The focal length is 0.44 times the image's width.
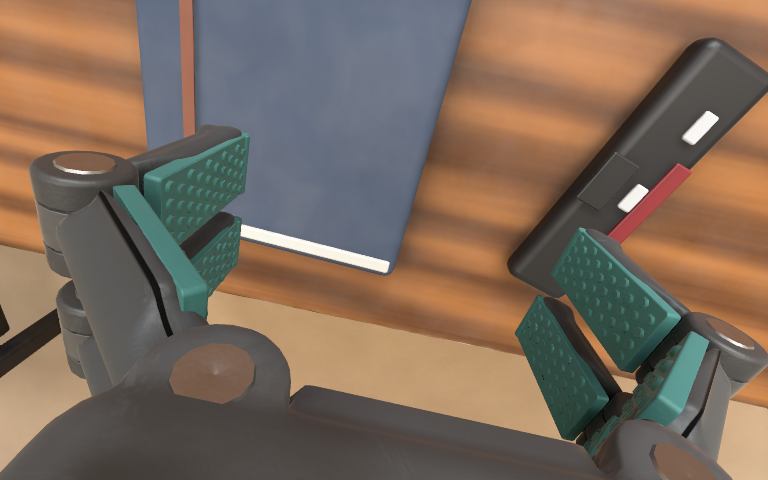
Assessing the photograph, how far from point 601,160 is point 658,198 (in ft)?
0.140

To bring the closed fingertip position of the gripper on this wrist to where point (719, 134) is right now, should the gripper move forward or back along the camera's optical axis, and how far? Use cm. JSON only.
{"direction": "forward", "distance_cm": 8.0}

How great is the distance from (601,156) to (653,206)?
46 mm

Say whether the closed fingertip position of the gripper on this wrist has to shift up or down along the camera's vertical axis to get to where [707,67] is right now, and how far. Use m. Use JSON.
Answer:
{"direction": "up", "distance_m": 0.096}

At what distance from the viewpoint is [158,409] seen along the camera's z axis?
0.031 m

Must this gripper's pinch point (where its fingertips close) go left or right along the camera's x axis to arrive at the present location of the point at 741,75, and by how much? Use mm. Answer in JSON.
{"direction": "right", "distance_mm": 190}

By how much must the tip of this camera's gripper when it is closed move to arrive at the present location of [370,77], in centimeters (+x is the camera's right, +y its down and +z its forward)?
(-1.4, -9.7, 8.0)

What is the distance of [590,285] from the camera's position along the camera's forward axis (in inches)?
4.29

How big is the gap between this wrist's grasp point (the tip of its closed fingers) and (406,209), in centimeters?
11.9

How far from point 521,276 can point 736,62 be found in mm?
168

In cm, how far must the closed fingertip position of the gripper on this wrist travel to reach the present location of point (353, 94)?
12.6

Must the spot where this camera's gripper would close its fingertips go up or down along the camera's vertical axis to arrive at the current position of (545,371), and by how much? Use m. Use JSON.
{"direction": "down", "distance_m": 0.042}

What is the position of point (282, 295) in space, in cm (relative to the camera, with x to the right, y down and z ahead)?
(-9.2, 5.0, 32.4)

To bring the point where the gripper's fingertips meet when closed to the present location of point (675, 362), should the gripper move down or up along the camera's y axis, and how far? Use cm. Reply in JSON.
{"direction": "down", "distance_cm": 2.0}

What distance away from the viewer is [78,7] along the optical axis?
0.235m

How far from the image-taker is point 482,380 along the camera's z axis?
0.938m

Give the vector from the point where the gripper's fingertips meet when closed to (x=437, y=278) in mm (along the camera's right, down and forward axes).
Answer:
(39, 30, 170)

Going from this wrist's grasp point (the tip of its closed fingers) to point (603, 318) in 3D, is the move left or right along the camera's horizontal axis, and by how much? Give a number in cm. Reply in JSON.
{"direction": "right", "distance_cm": 5.7}

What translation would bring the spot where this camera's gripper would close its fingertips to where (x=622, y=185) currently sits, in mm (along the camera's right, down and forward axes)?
(145, -36, 96)

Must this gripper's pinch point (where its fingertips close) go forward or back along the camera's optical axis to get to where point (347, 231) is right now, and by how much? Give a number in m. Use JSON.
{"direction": "forward", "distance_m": 0.128}
